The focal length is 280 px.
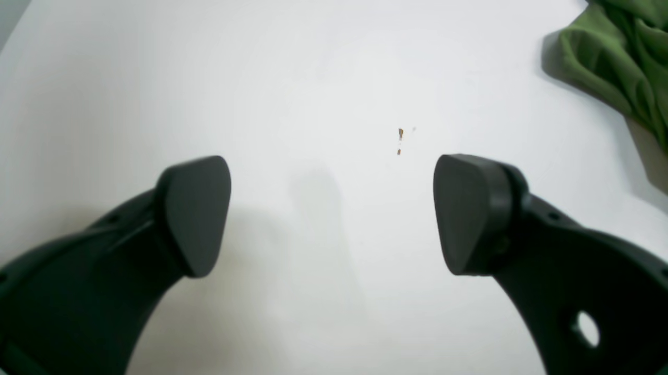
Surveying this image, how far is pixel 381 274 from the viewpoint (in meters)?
0.180

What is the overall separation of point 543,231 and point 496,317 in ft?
0.425

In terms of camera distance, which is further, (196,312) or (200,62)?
(200,62)

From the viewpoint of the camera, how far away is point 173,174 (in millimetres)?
74

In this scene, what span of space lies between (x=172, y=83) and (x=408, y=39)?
0.693ft

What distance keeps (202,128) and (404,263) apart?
18.9 cm

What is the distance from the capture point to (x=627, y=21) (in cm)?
22.7

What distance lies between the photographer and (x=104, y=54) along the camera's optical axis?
0.882 ft

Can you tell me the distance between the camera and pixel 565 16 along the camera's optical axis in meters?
0.236

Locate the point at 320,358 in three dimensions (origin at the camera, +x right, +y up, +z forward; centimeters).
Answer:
(-1.2, -10.0, 16.7)

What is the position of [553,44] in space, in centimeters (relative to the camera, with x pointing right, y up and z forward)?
(17.4, 11.9, 22.8)

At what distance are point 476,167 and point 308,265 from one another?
0.138 meters

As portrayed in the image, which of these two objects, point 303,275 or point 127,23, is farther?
point 127,23

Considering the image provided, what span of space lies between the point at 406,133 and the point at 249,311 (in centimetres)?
16.4

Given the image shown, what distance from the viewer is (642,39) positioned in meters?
0.217

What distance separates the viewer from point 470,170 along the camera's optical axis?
0.076 m

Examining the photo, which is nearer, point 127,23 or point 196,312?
point 196,312

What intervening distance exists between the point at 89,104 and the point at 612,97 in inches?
16.84

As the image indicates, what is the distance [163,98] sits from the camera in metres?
0.247

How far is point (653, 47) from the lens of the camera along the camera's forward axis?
21.4cm

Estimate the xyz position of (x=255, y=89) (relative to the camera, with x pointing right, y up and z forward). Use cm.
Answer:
(-7.1, 8.6, 24.1)
